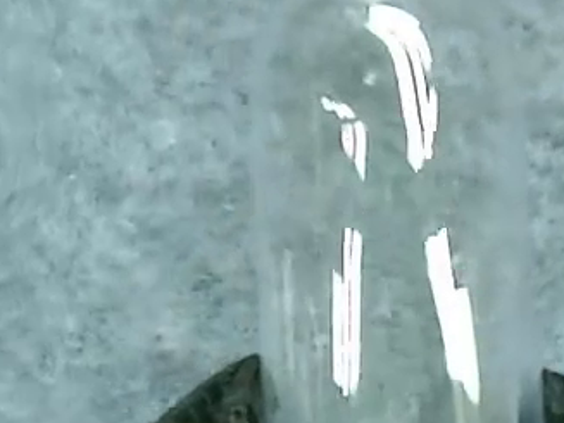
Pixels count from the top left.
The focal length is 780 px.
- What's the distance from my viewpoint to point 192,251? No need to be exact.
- 15 cm
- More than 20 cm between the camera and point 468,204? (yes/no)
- no
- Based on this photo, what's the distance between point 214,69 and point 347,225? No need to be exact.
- 4 cm
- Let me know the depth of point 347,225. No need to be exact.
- 13 cm
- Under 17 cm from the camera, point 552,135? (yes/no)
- yes
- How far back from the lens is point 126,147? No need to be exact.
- 15 cm
